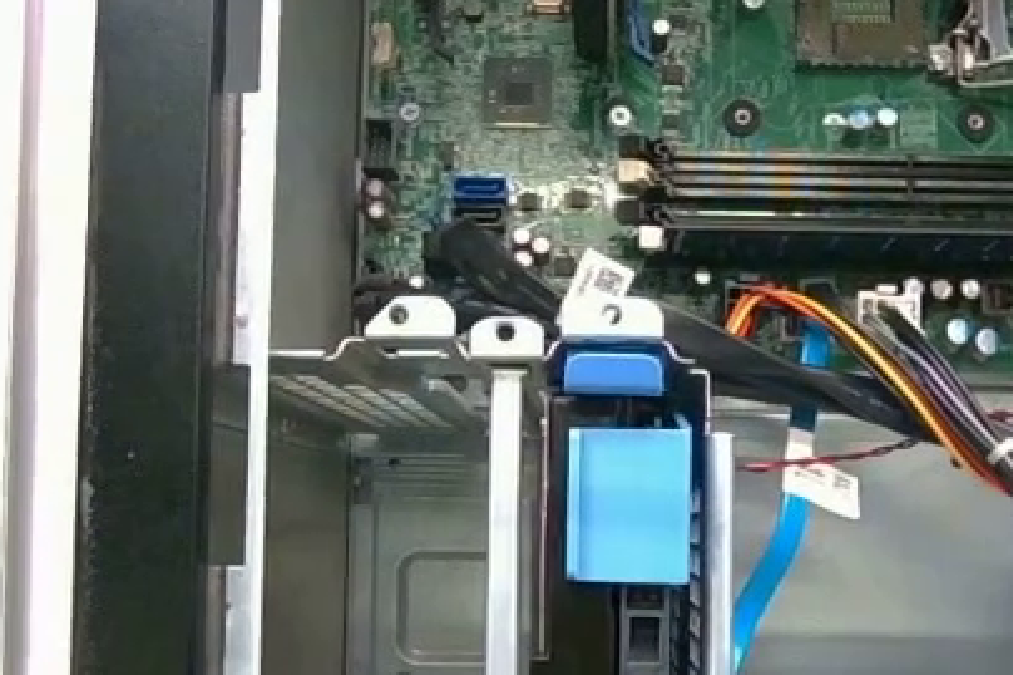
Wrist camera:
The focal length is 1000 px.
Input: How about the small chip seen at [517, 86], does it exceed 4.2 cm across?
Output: no
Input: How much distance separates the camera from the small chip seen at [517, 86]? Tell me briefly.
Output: The depth of the small chip seen at [517, 86] is 314 mm.
